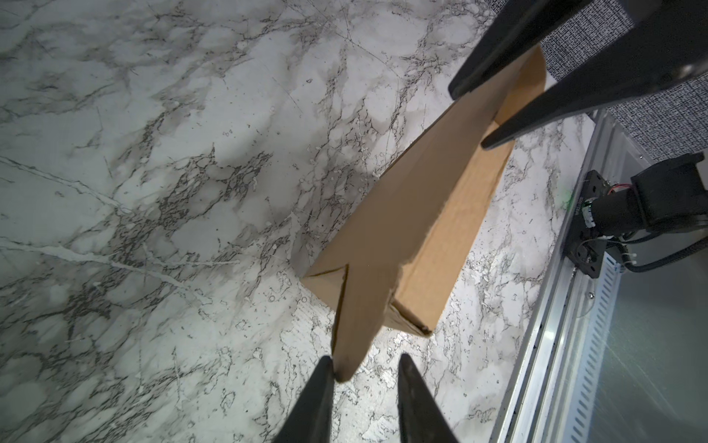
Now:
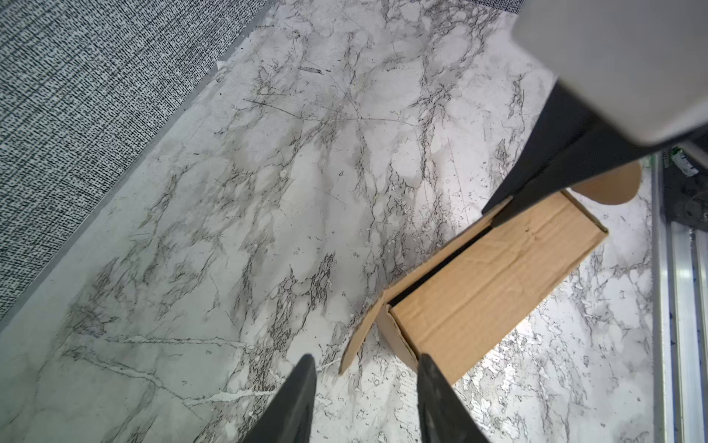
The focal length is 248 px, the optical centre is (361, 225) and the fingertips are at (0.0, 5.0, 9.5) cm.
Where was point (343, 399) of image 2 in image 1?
[227, 304]
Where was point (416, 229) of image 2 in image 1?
[367, 170]
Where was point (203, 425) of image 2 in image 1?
[16, 277]
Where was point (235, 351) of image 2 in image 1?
[101, 207]
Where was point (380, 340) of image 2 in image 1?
[291, 259]
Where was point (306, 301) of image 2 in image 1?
[220, 188]
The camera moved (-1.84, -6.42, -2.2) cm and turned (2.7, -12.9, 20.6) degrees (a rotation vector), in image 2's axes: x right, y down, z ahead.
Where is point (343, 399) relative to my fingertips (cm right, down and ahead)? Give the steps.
In image 1: (227, 304)
Lens distortion: small, but non-square pixels can throw off triangulation
Depth ~ 25.8 cm
Right of the camera ~ -1.9 cm
Down from the camera ~ 17.0 cm
From the fingertips = (right, down, depth) - fingertips = (-1.9, 17.0, 25.8) - (0.0, 5.0, 9.5) = (-1.9, 12.0, 16.3) cm
If I closed now, would that point be between the fingertips? no
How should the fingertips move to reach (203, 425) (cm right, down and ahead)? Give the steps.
In image 1: (16, 277)
Lens distortion: small, but non-square pixels can throw off triangulation
Depth ~ 24.8 cm
Right of the camera ~ -15.9 cm
Down from the camera ~ 18.8 cm
From the fingertips = (right, down, depth) - fingertips = (-15.9, 18.8, 24.8) - (0.0, 5.0, 9.5) = (-15.9, 13.8, 15.3) cm
If I closed now, would that point be between the fingertips? no
